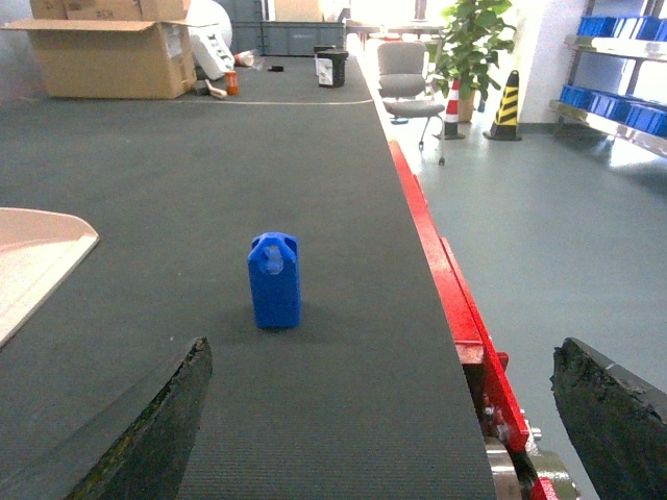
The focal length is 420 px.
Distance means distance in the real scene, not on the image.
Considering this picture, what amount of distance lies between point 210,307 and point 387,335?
19.3 centimetres

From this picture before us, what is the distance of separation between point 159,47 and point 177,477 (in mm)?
1608

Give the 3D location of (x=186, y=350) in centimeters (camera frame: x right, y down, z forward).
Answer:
(-3.3, 2.0, 8.9)

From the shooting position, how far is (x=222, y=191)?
29.90 inches

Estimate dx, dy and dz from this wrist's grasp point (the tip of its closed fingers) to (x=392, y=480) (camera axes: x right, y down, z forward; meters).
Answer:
(0.027, 0.136, 0.192)

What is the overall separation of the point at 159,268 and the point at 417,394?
353 mm

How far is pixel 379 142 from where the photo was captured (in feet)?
3.390

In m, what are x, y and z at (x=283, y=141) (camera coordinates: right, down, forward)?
(-0.144, -0.290, 1.040)

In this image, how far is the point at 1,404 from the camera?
342mm

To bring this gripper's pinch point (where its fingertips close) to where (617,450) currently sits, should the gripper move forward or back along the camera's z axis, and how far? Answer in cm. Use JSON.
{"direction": "back", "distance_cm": 2.3}

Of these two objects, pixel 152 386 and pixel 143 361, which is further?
pixel 143 361

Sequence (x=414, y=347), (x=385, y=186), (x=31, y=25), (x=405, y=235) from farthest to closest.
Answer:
1. (x=31, y=25)
2. (x=385, y=186)
3. (x=405, y=235)
4. (x=414, y=347)

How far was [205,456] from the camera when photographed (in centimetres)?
30.6

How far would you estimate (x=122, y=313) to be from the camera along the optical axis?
1.459 ft

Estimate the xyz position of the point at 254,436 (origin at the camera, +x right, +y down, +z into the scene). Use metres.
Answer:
(-0.067, 0.139, 0.321)

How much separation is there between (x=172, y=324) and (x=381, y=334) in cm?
21.5

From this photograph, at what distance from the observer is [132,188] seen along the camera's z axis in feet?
2.521

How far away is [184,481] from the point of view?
291 mm

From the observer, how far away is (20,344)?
0.402 meters

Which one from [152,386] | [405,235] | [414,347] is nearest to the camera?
[152,386]

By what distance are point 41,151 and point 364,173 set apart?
29.23 inches

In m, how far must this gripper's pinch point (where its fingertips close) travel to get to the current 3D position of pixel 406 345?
0.316

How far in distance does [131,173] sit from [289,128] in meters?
0.452

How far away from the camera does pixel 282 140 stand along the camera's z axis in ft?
3.442

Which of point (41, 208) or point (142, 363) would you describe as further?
point (41, 208)

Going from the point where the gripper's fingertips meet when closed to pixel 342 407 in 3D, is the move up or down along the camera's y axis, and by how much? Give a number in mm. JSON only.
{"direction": "down", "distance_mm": 101}
